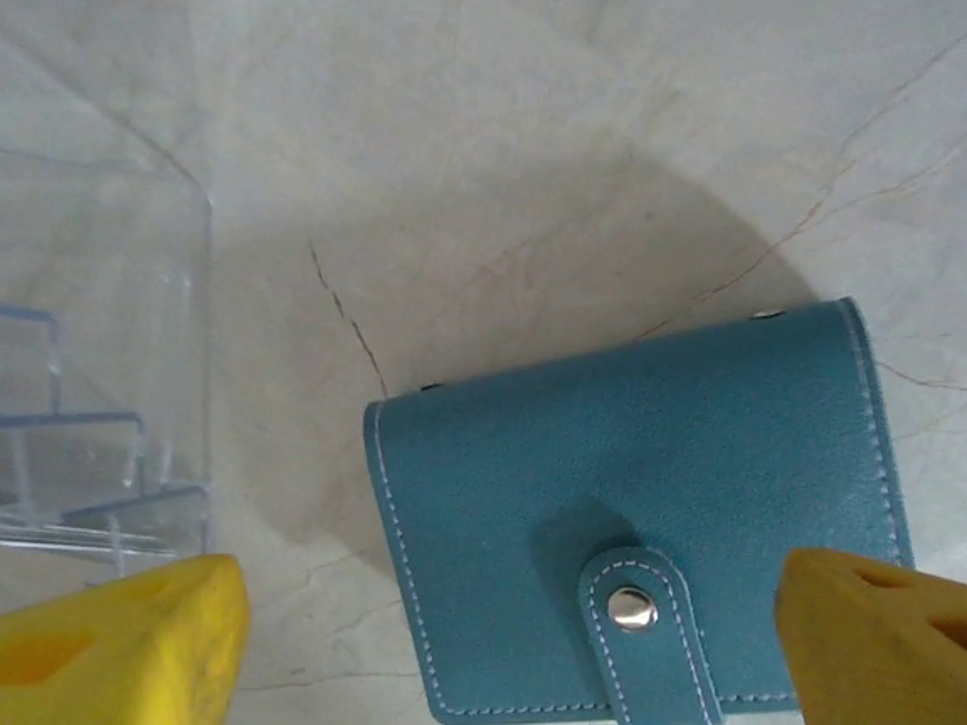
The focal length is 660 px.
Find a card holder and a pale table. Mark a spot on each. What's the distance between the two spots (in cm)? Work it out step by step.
Card holder: at (643, 458), depth ~ 13.0 cm
Pale table: at (559, 103), depth ~ 14.6 cm
Gap in the image plane ~ 7.7 cm
Depth gap = 14.6 - 13.0 = 1.6 cm
Straight-line distance = sqrt(gap in the image plane**2 + depth gap**2) = sqrt(7.7**2 + 1.6**2) = 7.9 cm
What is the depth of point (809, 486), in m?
0.124
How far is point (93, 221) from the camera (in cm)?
18.1
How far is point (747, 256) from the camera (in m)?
0.139
